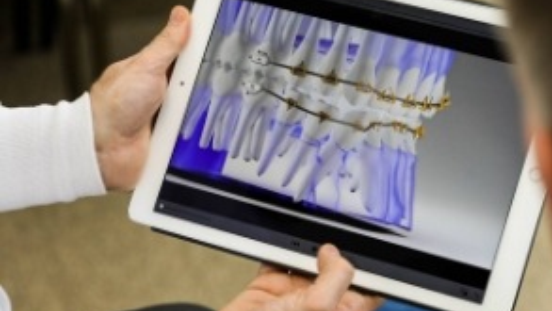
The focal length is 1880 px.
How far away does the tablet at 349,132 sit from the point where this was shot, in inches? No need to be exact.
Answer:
58 inches.
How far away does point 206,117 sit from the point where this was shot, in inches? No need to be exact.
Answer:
58 inches.
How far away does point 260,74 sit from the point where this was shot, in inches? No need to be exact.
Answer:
58 inches.
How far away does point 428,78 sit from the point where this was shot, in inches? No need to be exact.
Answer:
58 inches.
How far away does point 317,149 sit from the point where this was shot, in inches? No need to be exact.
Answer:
58 inches.
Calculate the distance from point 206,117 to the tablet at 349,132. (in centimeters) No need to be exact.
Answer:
11 centimeters.
